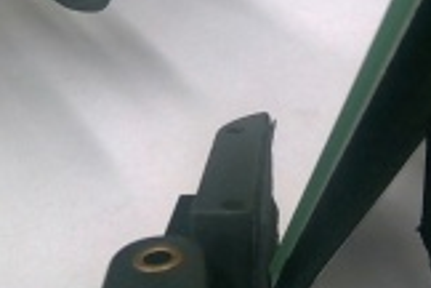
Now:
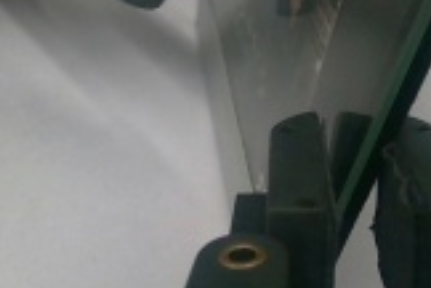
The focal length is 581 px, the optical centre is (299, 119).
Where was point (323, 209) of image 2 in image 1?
on the gripper
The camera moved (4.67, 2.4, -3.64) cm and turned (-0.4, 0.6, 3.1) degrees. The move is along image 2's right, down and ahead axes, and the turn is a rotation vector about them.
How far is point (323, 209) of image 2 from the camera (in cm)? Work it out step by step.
In image 1: it moves with the camera, so can't triangulate
Depth by eye ≈ 7.5 cm
